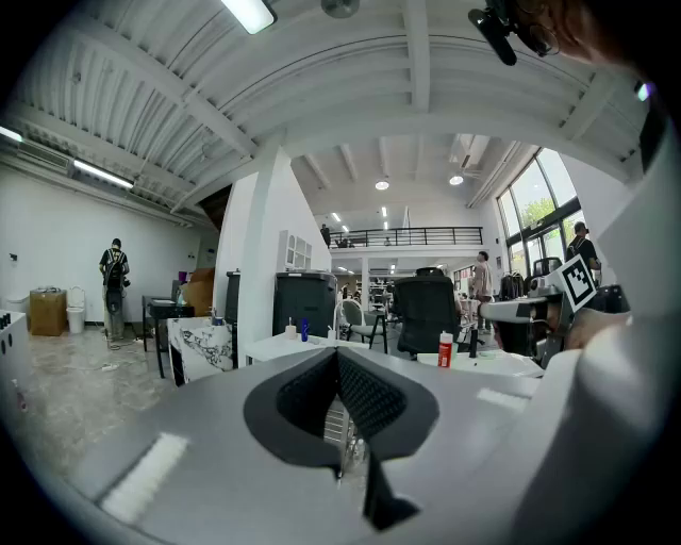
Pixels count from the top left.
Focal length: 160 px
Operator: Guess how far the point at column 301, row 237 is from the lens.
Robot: approximately 3.23 meters
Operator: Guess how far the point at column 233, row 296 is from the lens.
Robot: approximately 1.60 meters
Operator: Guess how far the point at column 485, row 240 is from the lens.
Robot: approximately 5.15 meters
